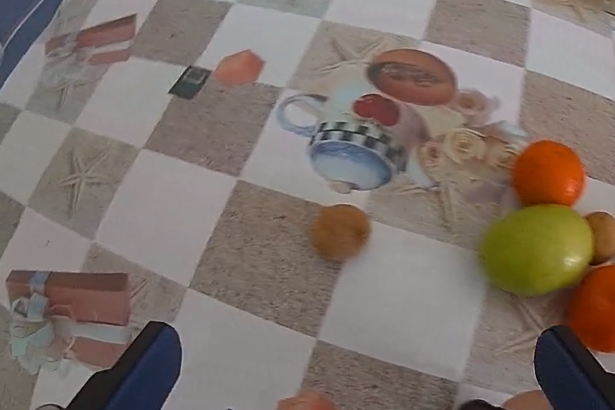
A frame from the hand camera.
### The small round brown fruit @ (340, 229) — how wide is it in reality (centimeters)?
2.3 cm

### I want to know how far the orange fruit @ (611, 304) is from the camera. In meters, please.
0.151 m

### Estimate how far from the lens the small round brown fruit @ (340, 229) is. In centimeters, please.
18.0 cm

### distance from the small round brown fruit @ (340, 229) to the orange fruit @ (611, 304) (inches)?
4.7 in

